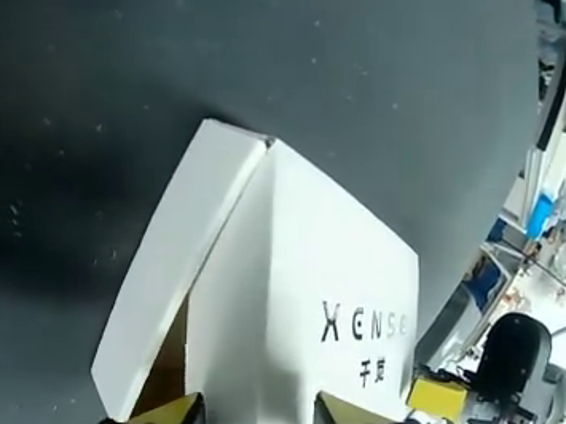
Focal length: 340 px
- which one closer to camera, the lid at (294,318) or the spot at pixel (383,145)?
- The lid at (294,318).
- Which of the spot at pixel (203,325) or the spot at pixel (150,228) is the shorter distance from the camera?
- The spot at pixel (203,325).
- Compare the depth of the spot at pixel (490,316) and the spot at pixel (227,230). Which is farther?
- The spot at pixel (490,316).
